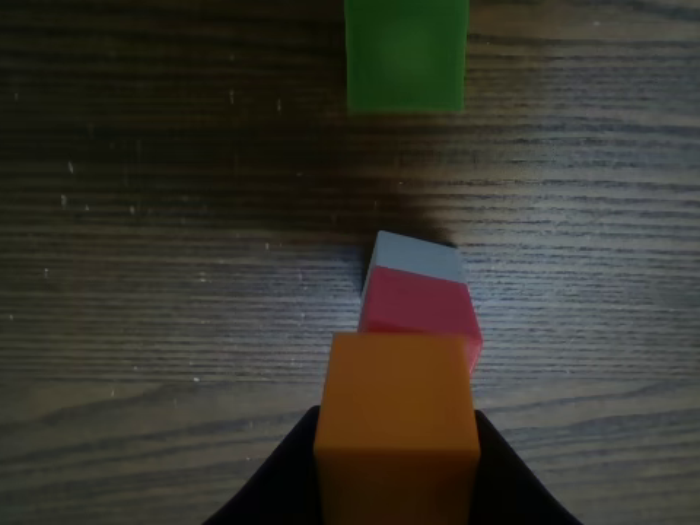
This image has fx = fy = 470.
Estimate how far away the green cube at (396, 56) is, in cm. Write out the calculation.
Physical size ≈ 2.6 cm
Endpoints: (347, 56), (464, 56)
Size in the image = 464 − 347 = 117 px
Distance = focal length × physical size ÷ size in the image = 470 × 2.6 ÷ 117 = 10.4 cm
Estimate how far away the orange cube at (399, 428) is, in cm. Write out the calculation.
Physical size ≈ 2.6 cm
Endpoints: (317, 428), (476, 428)
Size in the image = 476 − 317 = 159 px
Distance = focal length × physical size ÷ size in the image = 470 × 2.6 ÷ 159 = 7.7 cm
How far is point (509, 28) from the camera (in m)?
0.122
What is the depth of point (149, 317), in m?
0.157
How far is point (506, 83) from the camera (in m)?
0.128
